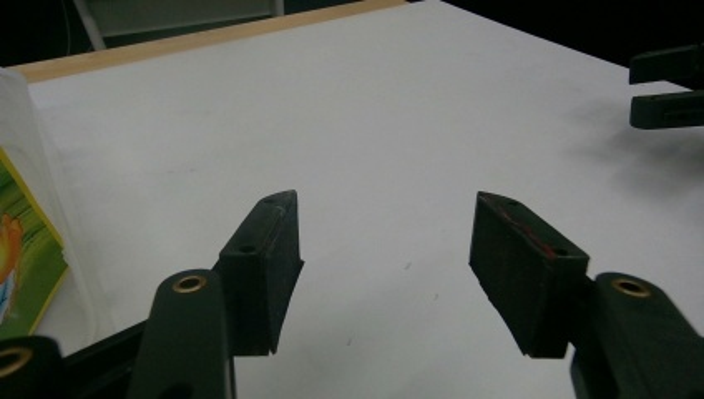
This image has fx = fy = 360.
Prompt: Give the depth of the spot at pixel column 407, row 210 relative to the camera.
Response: 22.4 cm

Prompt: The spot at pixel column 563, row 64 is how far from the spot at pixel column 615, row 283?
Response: 42.1 cm

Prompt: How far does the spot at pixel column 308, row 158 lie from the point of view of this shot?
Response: 25.3 cm

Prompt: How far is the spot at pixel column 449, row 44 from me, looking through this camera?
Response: 42.3 cm

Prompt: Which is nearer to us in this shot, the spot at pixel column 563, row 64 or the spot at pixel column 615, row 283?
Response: the spot at pixel column 615, row 283

